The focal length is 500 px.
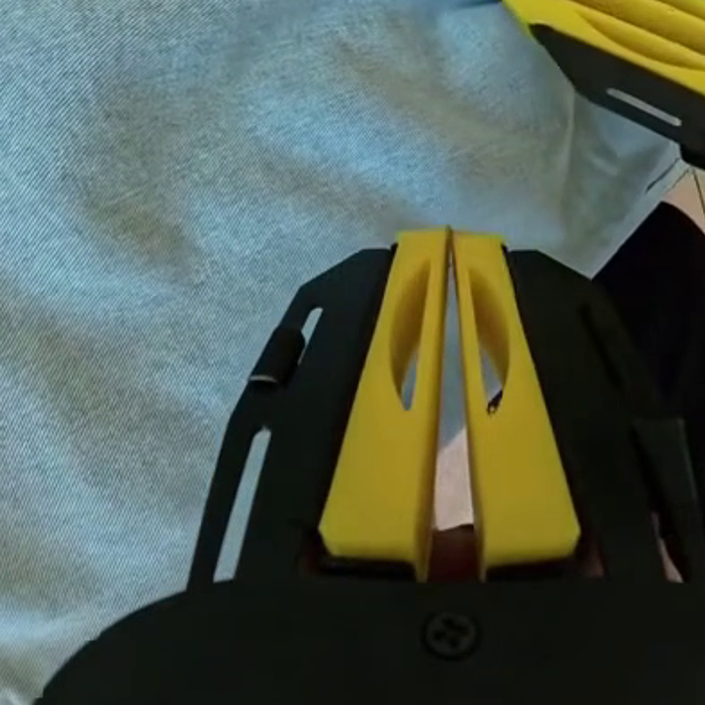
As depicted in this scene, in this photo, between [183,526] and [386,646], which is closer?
[386,646]

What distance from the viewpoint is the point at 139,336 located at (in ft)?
0.549

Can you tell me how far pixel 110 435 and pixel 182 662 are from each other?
0.129 metres

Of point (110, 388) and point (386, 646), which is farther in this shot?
point (110, 388)

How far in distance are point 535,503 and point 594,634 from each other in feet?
0.073

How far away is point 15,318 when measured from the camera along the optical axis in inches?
5.75

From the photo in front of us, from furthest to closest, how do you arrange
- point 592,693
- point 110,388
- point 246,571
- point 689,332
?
point 689,332
point 110,388
point 246,571
point 592,693

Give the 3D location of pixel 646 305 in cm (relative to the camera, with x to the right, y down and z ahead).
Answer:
(19.0, -2.5, 28.9)

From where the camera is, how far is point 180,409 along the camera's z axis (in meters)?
0.178

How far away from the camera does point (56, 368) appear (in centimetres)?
15.6

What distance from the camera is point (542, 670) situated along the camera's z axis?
4.8 cm

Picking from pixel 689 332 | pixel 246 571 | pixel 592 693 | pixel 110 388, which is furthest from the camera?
pixel 689 332

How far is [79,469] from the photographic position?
0.537 feet

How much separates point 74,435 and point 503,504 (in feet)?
0.486

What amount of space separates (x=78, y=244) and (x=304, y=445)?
117 mm

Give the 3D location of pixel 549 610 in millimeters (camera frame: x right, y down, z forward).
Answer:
(21, 31, 53)

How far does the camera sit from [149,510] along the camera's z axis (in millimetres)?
177

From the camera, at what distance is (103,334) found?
16.2 cm

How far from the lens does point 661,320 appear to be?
287 millimetres

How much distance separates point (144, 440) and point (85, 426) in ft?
0.070

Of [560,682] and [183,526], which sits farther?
[183,526]

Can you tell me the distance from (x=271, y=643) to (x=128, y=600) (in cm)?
15.4

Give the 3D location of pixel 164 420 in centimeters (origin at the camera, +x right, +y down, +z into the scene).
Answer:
(-6.7, 2.5, 17.6)
